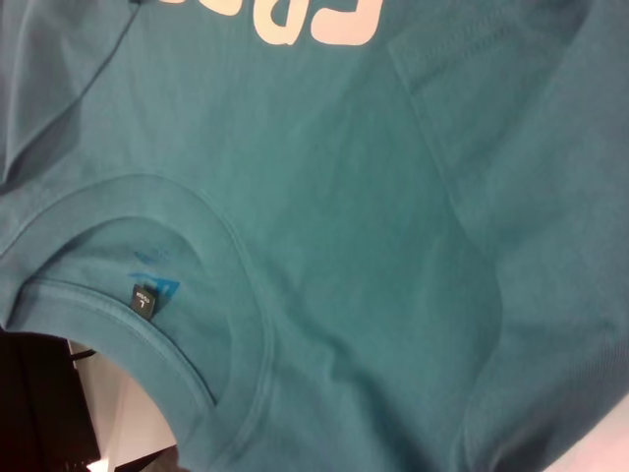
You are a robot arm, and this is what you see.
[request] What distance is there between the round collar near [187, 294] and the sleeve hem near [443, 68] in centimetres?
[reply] 18.8 cm.
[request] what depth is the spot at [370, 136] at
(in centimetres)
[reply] 24.8 cm.
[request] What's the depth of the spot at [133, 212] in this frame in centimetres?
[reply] 35.0 cm.
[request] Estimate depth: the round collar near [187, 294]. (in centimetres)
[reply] 33.2 cm.
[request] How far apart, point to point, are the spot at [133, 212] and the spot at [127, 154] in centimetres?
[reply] 3.4 cm.
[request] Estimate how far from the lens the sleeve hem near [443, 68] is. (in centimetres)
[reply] 22.4 cm.
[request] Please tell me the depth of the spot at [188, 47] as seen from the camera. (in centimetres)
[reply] 30.9 cm.
